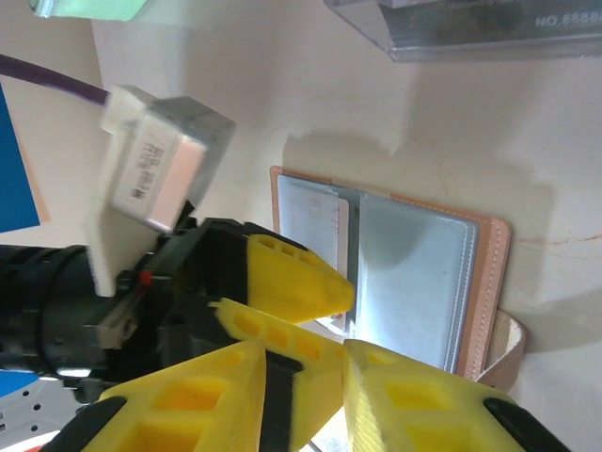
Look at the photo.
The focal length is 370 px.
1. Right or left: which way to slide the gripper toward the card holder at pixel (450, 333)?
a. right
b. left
a
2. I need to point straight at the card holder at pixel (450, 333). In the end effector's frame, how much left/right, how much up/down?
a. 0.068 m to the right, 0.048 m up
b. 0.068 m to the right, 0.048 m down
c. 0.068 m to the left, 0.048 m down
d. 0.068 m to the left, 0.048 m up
b
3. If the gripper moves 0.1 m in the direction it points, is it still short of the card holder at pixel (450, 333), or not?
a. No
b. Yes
a
